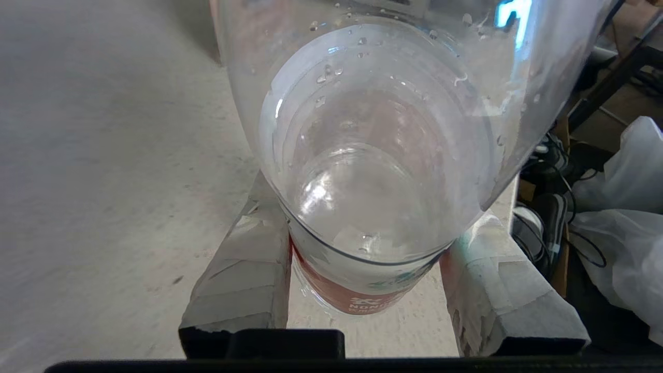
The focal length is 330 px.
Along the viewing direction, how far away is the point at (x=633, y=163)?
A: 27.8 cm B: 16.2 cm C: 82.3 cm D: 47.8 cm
C

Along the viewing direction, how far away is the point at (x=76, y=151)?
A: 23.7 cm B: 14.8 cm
A

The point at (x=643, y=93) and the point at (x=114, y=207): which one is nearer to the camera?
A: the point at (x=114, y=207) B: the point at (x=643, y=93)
A

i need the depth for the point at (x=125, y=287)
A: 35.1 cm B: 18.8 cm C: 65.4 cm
B

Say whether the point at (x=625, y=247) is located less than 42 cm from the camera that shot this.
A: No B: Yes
A

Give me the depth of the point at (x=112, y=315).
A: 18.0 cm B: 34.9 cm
A

